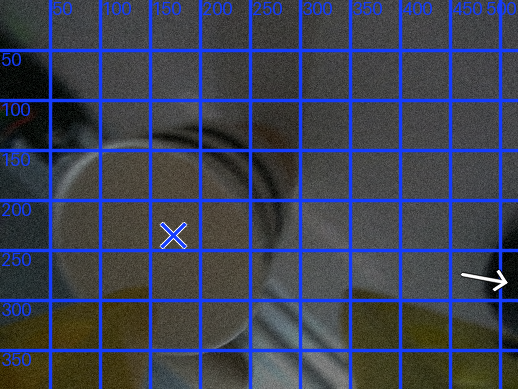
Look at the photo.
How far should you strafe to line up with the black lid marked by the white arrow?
15.0 cm to the right
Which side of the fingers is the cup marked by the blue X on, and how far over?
4.3 cm to the left
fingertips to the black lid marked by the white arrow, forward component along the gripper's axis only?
7.9 cm
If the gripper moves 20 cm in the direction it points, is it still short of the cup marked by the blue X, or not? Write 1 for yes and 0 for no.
0
